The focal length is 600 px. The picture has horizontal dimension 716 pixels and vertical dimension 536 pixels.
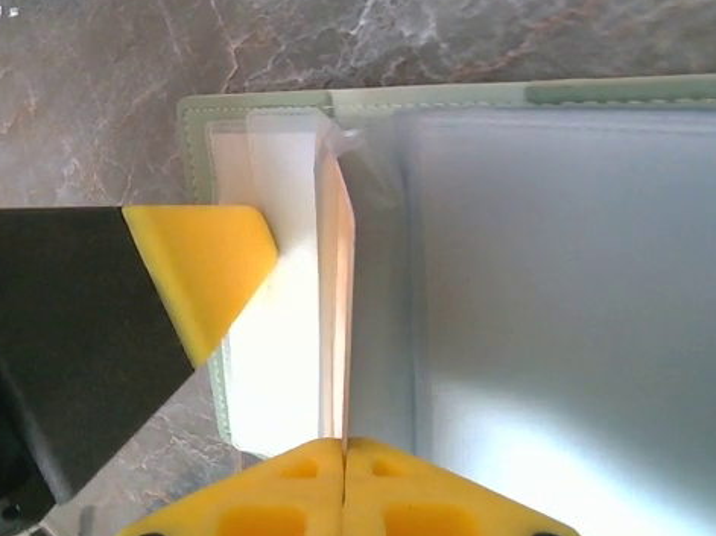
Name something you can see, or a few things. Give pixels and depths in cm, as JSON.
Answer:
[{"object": "holder", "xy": [493, 96], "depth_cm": 9.8}]

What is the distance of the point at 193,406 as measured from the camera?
21.7cm

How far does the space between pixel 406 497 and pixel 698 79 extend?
0.215 feet

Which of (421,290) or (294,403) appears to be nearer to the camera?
(421,290)

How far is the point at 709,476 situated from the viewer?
0.311 feet

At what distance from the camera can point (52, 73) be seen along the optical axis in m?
0.214

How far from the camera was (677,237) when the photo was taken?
8.7cm

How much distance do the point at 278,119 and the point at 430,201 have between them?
4.5 cm

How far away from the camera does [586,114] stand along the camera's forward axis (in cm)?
8.9

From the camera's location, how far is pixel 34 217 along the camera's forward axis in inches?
4.13

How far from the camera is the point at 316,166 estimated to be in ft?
0.416

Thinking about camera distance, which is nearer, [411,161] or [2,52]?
[411,161]

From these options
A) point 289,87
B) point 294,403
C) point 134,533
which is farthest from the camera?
point 294,403

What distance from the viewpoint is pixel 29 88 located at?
0.234 meters

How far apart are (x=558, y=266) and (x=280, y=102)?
2.80 inches

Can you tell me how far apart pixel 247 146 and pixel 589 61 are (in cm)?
8.4

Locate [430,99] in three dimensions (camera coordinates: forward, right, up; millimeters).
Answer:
(105, 13, 30)

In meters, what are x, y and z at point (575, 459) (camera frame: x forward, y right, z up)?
(0.108, 0.039, -0.034)
